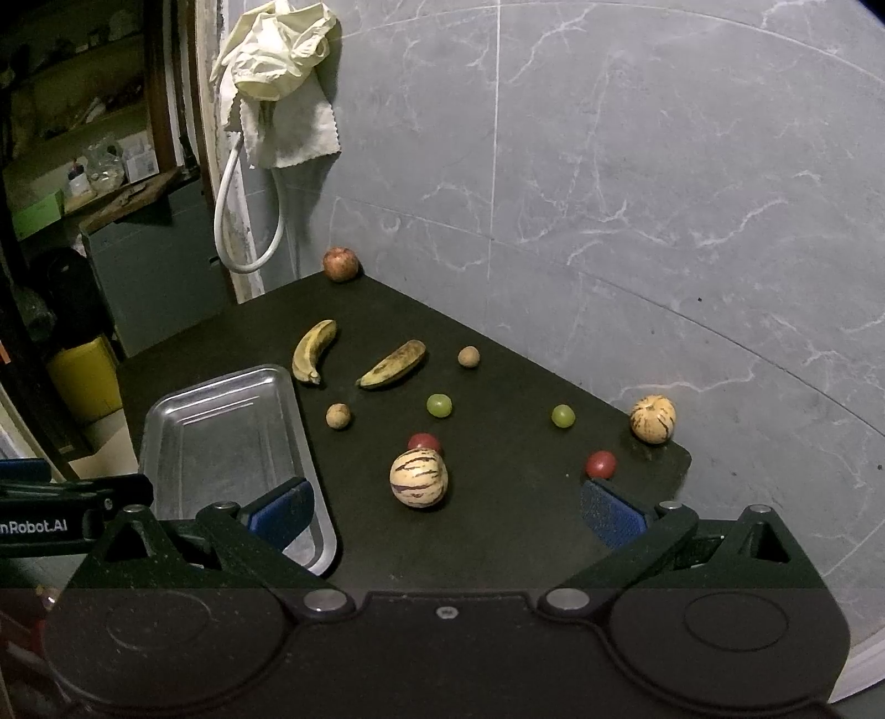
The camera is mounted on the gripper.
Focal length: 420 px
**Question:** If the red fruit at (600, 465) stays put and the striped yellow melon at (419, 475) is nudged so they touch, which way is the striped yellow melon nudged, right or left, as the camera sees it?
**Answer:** right

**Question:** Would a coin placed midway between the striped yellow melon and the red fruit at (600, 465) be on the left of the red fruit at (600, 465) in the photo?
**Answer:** yes

